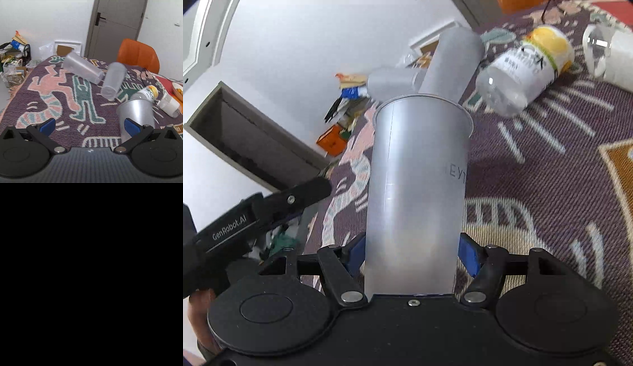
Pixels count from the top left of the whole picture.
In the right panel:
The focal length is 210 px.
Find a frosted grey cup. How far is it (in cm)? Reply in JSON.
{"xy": [417, 192], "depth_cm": 11.2}
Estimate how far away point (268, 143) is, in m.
2.27
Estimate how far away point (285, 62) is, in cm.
156.8
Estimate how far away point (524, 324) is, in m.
0.04
